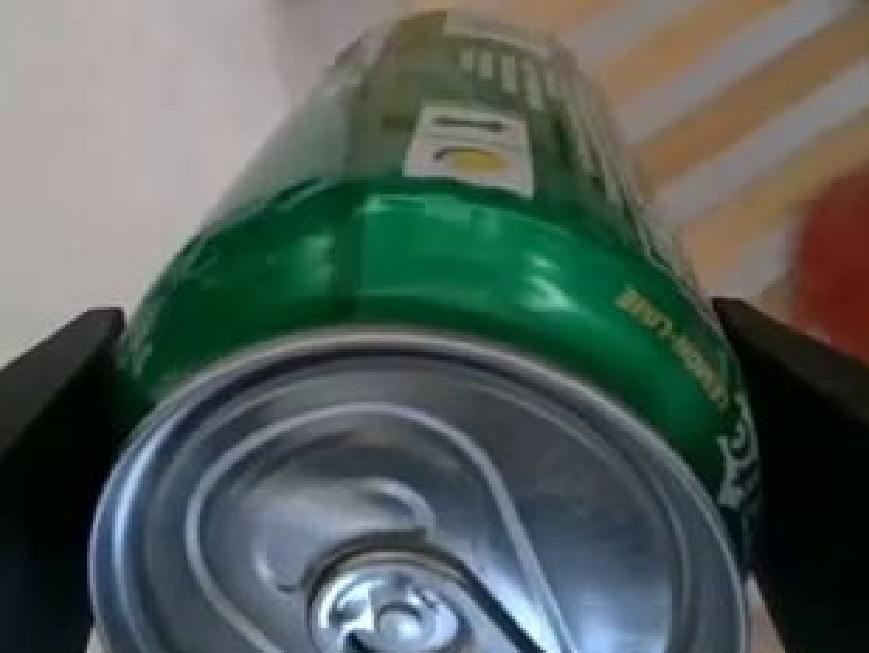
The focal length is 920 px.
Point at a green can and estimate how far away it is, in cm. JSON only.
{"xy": [426, 358], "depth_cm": 7.2}
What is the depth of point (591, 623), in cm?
7.7
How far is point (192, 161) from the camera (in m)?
0.429
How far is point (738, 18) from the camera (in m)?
0.273
